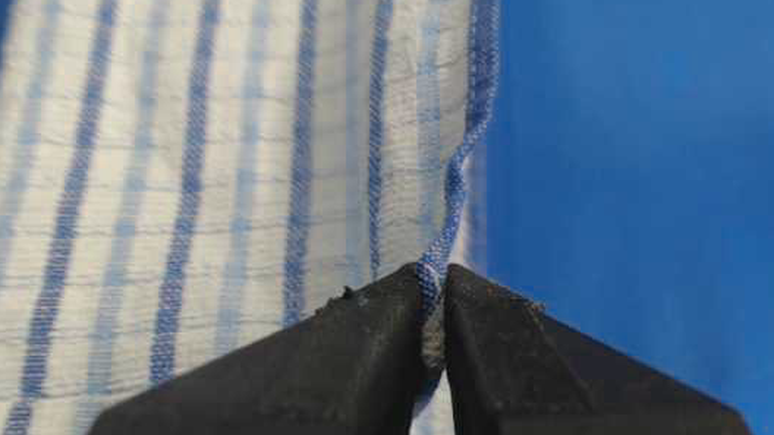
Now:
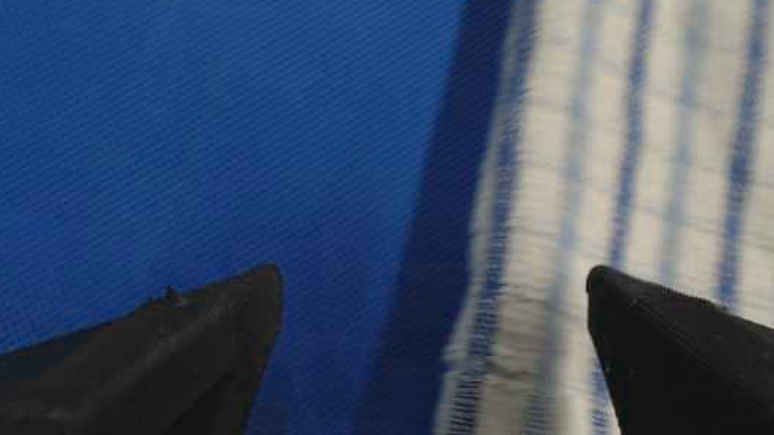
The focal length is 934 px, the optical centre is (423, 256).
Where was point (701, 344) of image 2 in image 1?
on the gripper
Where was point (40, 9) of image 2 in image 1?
out of view
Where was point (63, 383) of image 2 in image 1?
on the gripper
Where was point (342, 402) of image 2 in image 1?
out of view
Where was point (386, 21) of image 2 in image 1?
out of view
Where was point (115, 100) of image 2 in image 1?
out of view
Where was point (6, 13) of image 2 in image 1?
out of view
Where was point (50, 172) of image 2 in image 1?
out of view
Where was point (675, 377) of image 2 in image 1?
on the gripper
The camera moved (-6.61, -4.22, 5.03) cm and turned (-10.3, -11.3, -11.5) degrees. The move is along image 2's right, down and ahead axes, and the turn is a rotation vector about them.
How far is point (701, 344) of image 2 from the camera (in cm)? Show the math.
Same point in image 1: it moves with the camera, so can't triangulate
Depth by eye ≈ 11.7 cm
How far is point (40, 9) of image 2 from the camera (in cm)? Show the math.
Same point in image 1: out of view, so can't triangulate
Depth by eye ≈ 18.2 cm
